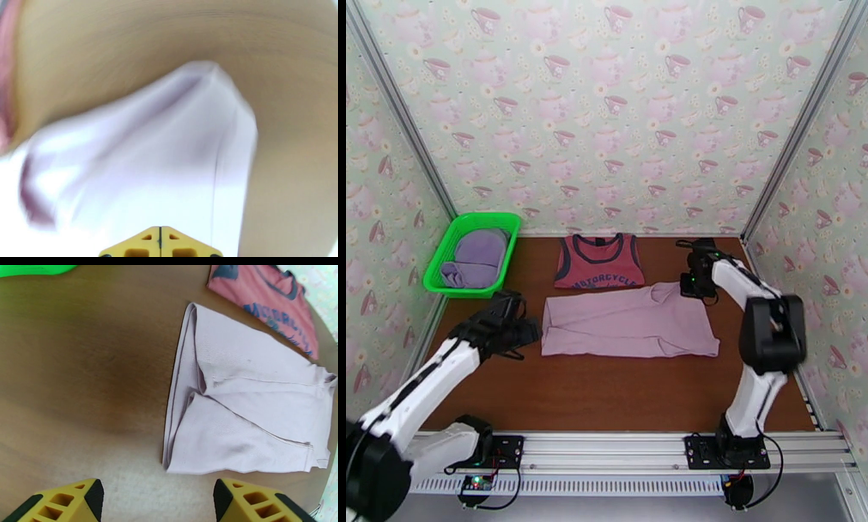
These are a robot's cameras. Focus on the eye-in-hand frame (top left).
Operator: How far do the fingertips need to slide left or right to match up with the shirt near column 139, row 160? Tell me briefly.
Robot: Probably 19 millimeters left.
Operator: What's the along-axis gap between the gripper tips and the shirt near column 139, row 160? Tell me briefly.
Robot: 46 millimeters in the pointing direction.
